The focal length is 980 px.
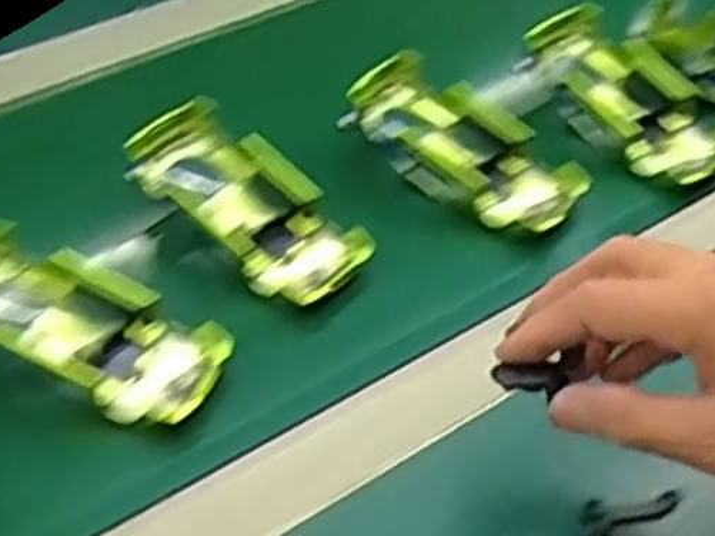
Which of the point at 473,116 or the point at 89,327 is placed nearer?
the point at 89,327

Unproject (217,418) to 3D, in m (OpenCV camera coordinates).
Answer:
(-0.064, 0.069, 0.453)

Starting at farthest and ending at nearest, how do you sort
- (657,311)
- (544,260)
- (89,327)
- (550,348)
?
1. (544,260)
2. (89,327)
3. (550,348)
4. (657,311)

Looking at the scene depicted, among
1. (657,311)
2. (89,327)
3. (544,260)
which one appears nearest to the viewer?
(657,311)

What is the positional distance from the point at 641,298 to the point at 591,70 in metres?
0.321

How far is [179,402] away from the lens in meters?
0.429

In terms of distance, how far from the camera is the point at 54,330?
0.462 meters

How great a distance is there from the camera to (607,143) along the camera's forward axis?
554mm

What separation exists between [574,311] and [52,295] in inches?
9.99

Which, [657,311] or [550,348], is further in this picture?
[550,348]

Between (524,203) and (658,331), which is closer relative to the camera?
(658,331)

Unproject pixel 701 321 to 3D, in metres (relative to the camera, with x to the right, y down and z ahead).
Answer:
(0.106, 0.016, 0.303)

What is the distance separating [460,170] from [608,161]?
3.82 inches

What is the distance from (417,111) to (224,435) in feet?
0.740

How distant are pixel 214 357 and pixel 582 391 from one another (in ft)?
0.589

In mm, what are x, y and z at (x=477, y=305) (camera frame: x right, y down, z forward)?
(62, 20, 513)

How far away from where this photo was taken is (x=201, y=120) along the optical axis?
534 millimetres

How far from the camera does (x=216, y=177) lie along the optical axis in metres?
0.537

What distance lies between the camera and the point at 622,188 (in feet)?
1.778

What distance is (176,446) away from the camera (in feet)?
1.467

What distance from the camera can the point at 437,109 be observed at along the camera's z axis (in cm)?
56.4

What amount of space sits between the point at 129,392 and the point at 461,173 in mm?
201

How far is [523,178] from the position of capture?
1.780ft
